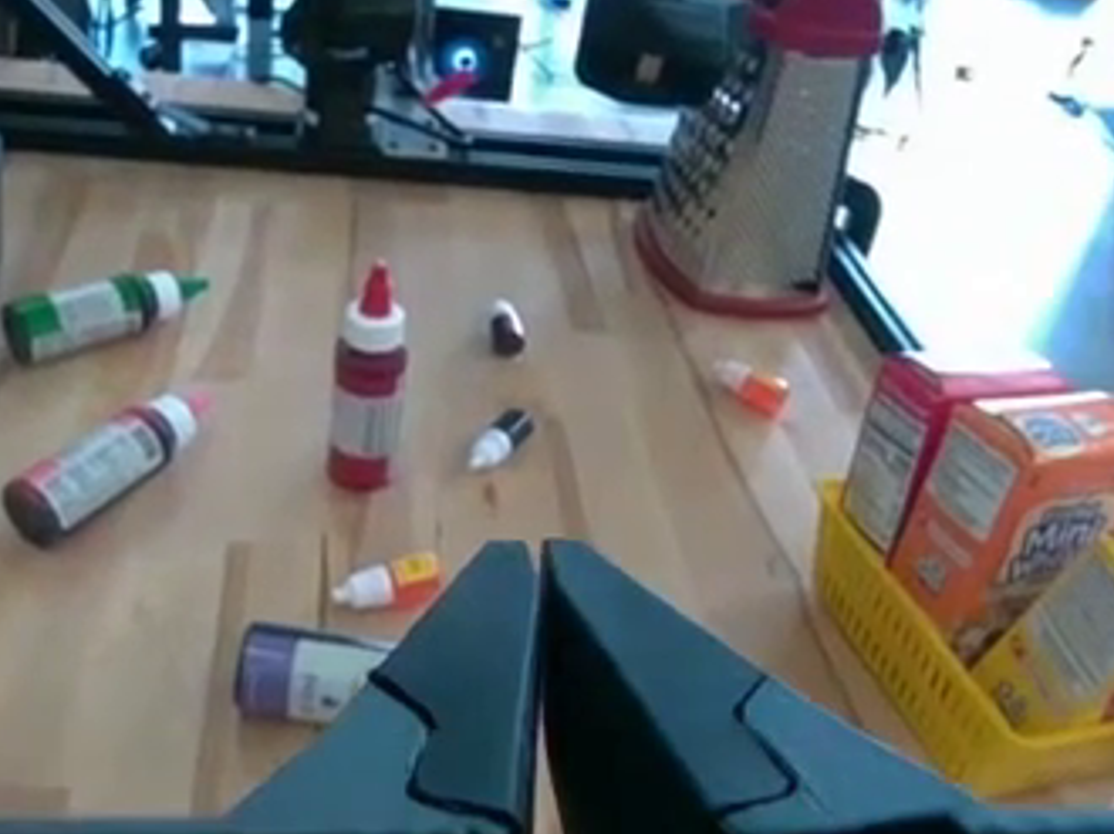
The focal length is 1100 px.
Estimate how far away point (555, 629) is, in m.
0.089
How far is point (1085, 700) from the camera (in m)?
0.393
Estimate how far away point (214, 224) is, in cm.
76.5
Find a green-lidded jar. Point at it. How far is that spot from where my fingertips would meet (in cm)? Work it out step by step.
Where the fingertips would meet: pixel (558, 595), depth ~ 10.9 cm
Green-lidded jar: pixel (102, 312), depth ~ 61.4 cm
Forward = object depth - fingertip depth = 61.4 - 10.9 = 50.5 cm
Right of the fingertips ~ -20.6 cm
Down from the fingertips ~ -7.2 cm
Total distance = sqrt(forward**2 + right**2 + down**2) = sqrt(50.5**2 + (-20.6)**2 + (-7.2)**2) = 55.0 cm
